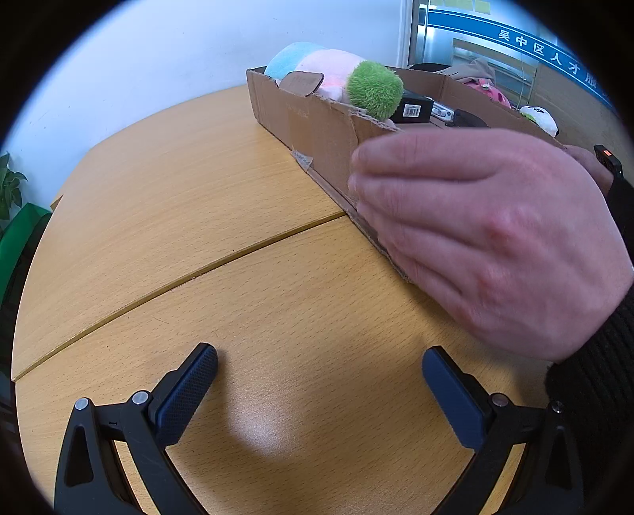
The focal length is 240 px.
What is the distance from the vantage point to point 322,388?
0.112m

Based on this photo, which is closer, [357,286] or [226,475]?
[226,475]

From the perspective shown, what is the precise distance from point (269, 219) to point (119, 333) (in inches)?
5.59

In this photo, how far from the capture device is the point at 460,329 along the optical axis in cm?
12.7

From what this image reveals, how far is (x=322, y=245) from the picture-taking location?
0.166 metres

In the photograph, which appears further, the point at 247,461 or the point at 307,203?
the point at 307,203

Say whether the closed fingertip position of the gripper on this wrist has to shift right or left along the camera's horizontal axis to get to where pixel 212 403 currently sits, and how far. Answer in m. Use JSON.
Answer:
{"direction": "left", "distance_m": 0.054}

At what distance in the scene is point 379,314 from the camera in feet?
0.443

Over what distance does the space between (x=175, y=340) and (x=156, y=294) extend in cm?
4.1

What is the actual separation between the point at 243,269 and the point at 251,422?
3.72 inches

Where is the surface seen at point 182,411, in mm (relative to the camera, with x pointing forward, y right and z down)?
(71, -51, 52)

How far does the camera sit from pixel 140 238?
0.173 m

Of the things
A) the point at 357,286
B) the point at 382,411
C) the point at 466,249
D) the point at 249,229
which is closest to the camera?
the point at 466,249

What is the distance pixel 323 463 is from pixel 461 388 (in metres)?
0.071

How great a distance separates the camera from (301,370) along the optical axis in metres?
0.117

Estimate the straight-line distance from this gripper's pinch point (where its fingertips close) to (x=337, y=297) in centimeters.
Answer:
2.7

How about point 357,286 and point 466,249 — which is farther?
point 357,286

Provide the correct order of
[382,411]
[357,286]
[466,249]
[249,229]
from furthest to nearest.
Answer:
[249,229]
[357,286]
[382,411]
[466,249]

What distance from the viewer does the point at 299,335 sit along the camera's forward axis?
5.05 inches

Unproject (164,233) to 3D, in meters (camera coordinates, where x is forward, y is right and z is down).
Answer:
(0.175, -0.130, -0.035)

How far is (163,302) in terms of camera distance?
5.45 inches

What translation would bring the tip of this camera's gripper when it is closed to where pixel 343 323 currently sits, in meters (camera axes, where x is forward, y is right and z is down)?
(0.002, 0.014, -0.007)

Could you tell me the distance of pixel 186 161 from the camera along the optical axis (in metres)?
0.253

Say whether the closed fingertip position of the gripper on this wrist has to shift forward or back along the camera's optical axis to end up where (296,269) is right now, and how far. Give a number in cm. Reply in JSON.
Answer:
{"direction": "forward", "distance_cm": 2.3}

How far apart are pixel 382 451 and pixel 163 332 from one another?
0.140 meters

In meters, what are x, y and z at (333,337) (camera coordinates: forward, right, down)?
(0.128, 0.009, 0.034)

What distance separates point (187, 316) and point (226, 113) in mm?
434
